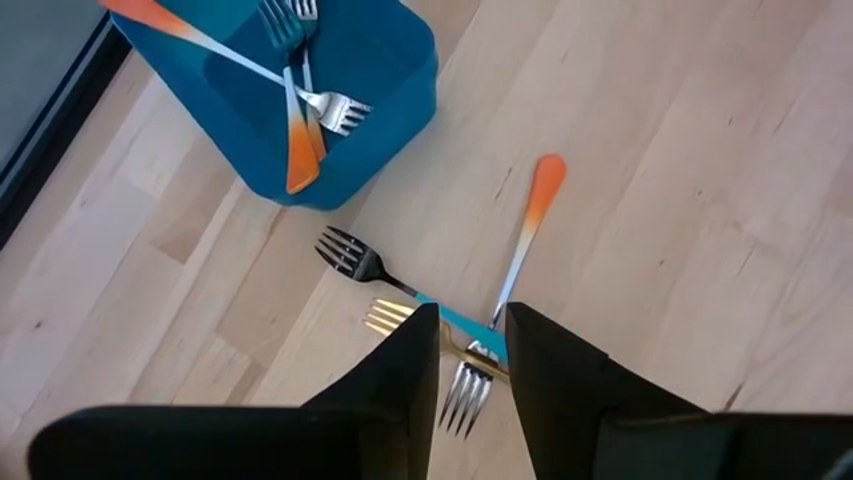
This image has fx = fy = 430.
1. If a sideways scanning beam hits the gold fork @ 388,316 after the orange-handled fork @ 524,230, is it travelling toward the left or right?
left
2. In this photo, which edge of the gold fork @ 388,316 faces toward the orange-handled fork @ 524,230: left or right?
right
